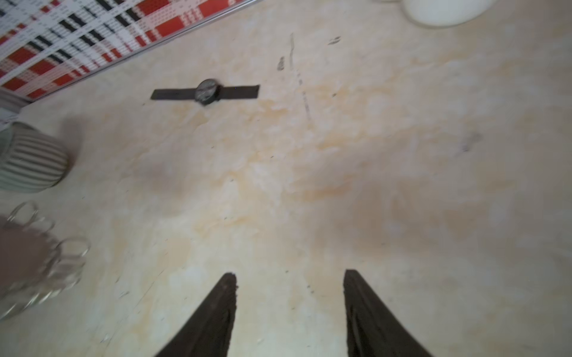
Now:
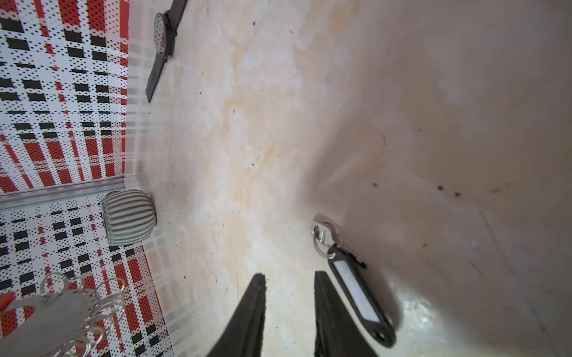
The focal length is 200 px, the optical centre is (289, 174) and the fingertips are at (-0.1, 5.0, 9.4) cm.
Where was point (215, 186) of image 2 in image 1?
[179, 209]
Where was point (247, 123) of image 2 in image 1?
[237, 194]
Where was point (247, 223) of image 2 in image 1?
[193, 250]
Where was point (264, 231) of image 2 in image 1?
[205, 262]
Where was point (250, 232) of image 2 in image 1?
[192, 258]
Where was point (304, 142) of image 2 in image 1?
[265, 230]
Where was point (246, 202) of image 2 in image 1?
[203, 236]
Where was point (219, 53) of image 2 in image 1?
[242, 145]
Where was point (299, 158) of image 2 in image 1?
[258, 236]
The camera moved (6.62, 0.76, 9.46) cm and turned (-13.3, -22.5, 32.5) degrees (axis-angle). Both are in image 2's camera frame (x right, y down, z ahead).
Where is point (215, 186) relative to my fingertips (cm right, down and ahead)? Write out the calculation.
In image 1: (179, 209)
Lens distortion: small
Without the rotation = (179, 209) rotated by (13.3, 22.5, -32.5) degrees = (284, 189)
Disparity in x = 284 − 215 = 69 px
Pixels from centre = 284 − 289 = -5 px
Depth = (focal length × move right − pixels from centre × move ahead) / disparity = (200 × 6.62 − (-5) × 9.46) / 69 = (1324 − (-47.3)) / 69 = 1371.3 / 69 = 19.9 cm
Right of the camera = (x − centre x) × depth / focal length = (215 − 289) × 19.9 / 200 = -7.4 cm
Down from the camera = (y − centre y) × depth / focal length = (186 − 174) × 19.9 / 200 = 1.2 cm
From the fingertips = (right, down, depth) − fingertips = (-7.4, 1.2, 19.9) − (-0.1, 5.0, 9.4) = (-7.3, -3.8, 10.5) cm
Would closing now pinch that exact spot? no
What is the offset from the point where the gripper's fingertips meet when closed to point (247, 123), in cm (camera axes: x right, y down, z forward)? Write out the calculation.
In image 1: (237, 194)
Lens distortion: small
Without the rotation = (237, 194) rotated by (13.3, 22.5, -32.5) degrees = (319, 152)
Disparity in x = 319 − 247 = 72 px
Pixels from centre = 319 − 289 = 30 px
Depth = (focal length × move right − pixels from centre × move ahead) / disparity = (200 × 6.62 − 30 × 9.46) / 72 = (1324 − 283.8) / 72 = 1040.2 / 72 = 14.4 cm
Right of the camera ≈ -3.0 cm
Down from the camera ≈ -3.4 cm
From the fingertips = (right, down, depth) − fingertips = (-3.0, -3.4, 14.4) − (-0.1, 5.0, 9.4) = (-2.9, -8.4, 5.0) cm
Would closing now pinch that exact spot? no
